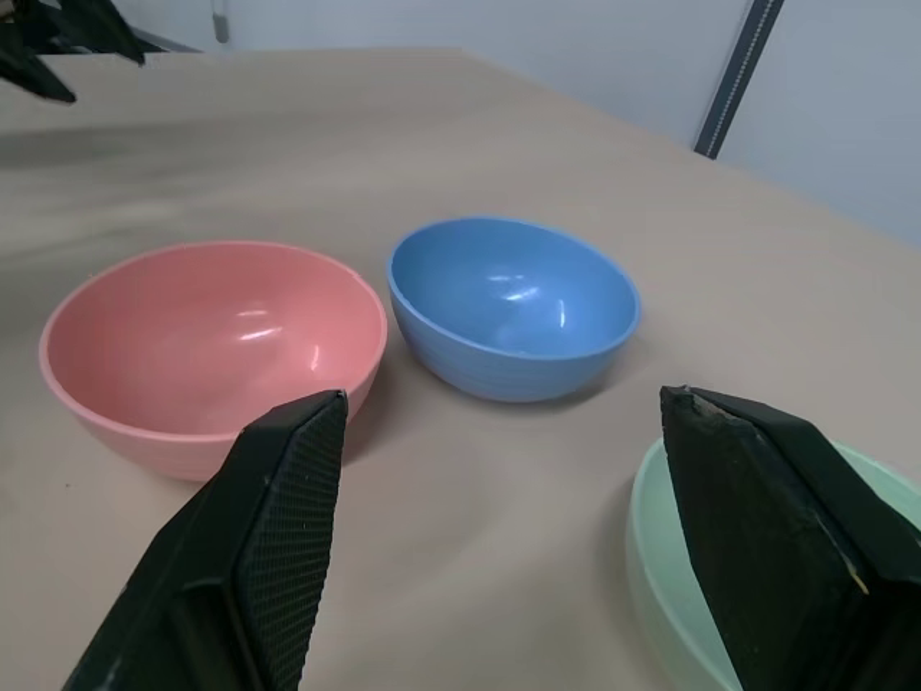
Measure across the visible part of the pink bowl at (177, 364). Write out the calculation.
Real size ≈ 12.7 cm
Edges: (70, 410), (366, 285)
Size in pixels = √((366 - 70)² + (410 - 285)²) = 321 px
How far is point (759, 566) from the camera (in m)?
0.07
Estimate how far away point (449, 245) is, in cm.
33.0
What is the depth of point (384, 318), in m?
0.25
